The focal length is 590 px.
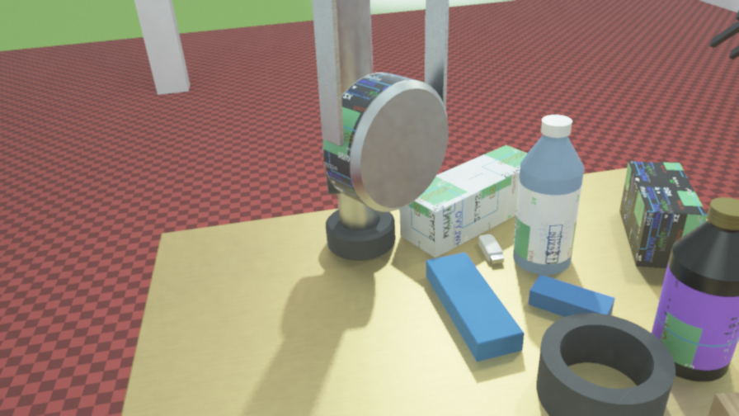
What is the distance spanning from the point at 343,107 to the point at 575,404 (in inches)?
12.35

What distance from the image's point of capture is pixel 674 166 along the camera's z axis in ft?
2.421

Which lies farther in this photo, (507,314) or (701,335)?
(507,314)

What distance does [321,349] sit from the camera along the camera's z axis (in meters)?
0.601

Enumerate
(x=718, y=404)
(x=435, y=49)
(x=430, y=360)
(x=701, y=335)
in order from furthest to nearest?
(x=430, y=360), (x=701, y=335), (x=718, y=404), (x=435, y=49)

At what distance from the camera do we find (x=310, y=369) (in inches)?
22.78

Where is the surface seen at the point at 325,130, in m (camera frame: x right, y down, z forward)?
(-0.026, -0.046, 0.350)

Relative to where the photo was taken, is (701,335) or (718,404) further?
(701,335)

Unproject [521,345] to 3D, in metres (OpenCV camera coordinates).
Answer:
(0.149, 0.134, 0.579)

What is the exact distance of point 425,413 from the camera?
0.525m

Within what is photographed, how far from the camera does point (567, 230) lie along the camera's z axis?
659 mm

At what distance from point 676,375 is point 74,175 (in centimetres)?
257.6

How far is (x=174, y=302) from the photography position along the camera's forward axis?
680 millimetres

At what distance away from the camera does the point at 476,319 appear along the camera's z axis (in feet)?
1.937

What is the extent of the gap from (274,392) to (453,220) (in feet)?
0.972

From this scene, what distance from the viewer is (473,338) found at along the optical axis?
1.877ft

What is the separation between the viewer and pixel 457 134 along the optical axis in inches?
107.30

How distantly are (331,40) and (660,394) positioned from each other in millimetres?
376

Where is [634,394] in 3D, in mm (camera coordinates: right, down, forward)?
(210, 148, 471)

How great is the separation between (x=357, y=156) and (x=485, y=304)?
319 millimetres

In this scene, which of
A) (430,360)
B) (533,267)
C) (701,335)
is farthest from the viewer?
(533,267)

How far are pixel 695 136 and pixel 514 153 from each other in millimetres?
2141

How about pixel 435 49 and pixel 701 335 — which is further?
pixel 701 335
